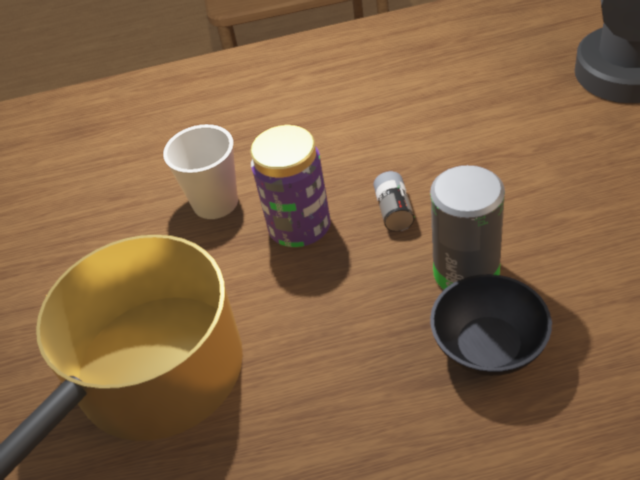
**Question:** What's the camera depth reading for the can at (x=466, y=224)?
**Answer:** 69.7 cm

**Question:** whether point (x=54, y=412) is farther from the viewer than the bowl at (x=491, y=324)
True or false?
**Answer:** False

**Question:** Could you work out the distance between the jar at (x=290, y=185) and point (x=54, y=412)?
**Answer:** 30.3 cm

